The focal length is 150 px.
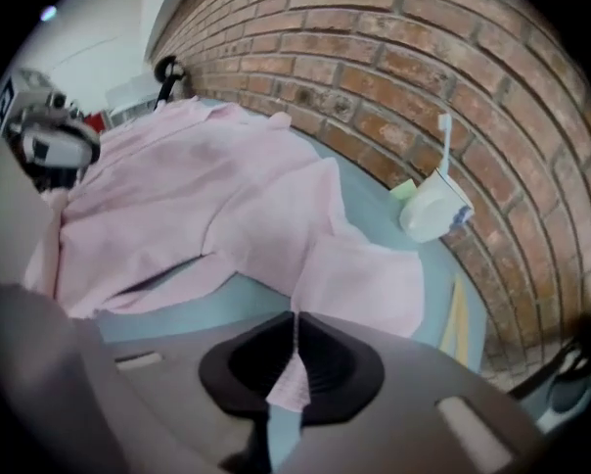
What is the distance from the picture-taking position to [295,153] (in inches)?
8.20

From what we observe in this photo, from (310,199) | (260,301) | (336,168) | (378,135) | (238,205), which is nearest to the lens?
(260,301)

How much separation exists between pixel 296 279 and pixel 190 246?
0.313 ft

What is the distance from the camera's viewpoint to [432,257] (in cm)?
18.4

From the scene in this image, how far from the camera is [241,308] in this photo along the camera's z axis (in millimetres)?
105

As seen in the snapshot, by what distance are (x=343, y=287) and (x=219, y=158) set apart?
0.215m

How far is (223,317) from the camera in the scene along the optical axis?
99 millimetres

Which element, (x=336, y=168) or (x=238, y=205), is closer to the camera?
(x=238, y=205)

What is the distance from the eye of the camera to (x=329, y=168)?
0.185 m

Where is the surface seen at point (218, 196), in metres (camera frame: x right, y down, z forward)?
(-0.080, -0.042, 0.141)

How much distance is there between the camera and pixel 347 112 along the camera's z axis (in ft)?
0.730

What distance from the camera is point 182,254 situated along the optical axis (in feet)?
0.347

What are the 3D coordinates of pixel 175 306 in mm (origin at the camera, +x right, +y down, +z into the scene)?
(-93, 53, 90)

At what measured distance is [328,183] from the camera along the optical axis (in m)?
0.177

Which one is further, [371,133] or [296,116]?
[296,116]

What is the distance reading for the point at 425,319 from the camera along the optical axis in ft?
0.418

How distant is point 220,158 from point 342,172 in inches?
7.97

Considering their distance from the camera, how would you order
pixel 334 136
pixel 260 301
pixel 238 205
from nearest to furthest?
pixel 260 301 → pixel 238 205 → pixel 334 136

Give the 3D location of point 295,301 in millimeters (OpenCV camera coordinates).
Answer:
(0, 55, 119)

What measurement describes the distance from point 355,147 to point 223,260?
301mm

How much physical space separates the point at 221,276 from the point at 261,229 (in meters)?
0.053

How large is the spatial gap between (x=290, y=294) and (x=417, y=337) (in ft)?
0.503

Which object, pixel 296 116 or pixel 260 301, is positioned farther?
pixel 296 116
